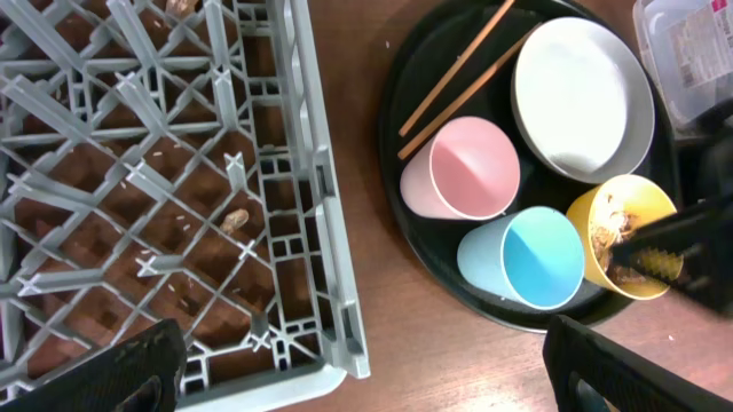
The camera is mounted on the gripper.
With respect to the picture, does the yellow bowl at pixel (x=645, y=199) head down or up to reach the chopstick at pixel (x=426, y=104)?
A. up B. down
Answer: A. up
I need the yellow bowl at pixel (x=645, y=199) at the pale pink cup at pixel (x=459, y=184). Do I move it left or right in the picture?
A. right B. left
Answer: B. left
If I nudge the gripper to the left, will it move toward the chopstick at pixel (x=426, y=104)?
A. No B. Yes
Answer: A. No
